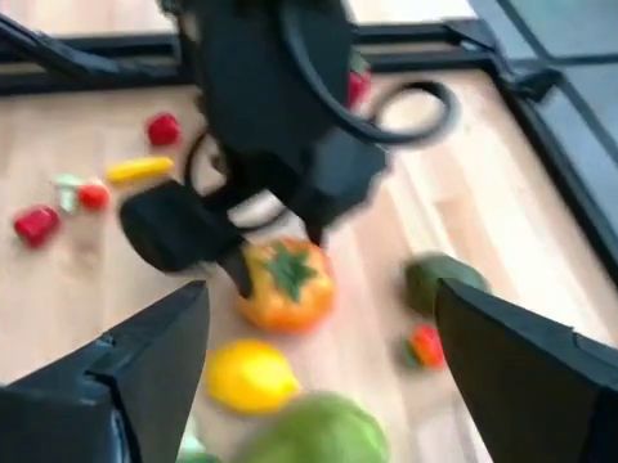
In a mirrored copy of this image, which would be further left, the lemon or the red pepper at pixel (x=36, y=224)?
The lemon
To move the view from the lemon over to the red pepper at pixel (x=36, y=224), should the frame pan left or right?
Left
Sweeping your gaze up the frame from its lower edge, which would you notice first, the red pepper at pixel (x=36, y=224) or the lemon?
The lemon
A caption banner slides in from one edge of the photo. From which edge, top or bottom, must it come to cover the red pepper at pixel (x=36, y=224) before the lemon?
Top
